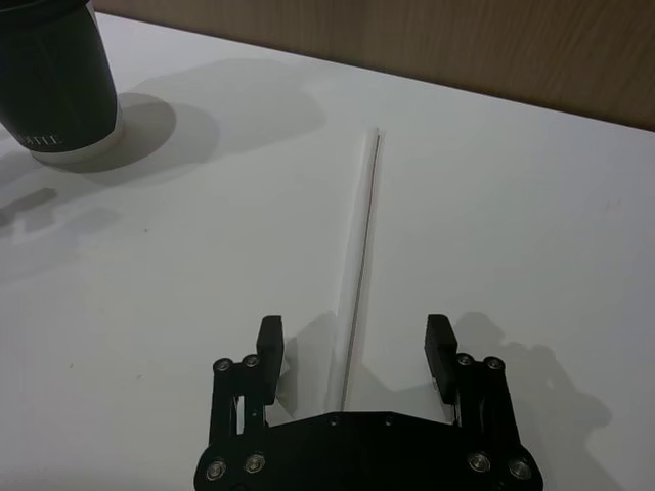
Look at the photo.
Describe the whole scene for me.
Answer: A black two-finger gripper reaches in from the bottom edge over a white surface. A long, thin, white straw-like item with a dark line along it lies between the open fingers and extends away from them. A dark cup stands at the upper left, and a wood-grain panel runs along the back.
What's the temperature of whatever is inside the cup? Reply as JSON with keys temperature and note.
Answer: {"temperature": null, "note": "can't tell from a photo"}
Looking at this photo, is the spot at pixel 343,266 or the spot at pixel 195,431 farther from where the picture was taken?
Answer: spot at pixel 343,266
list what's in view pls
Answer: A dark cup, a white straw-like item, a black gripper, a white surface and a wood-grain panel.
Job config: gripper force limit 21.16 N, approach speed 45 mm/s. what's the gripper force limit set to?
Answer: 21.16 N
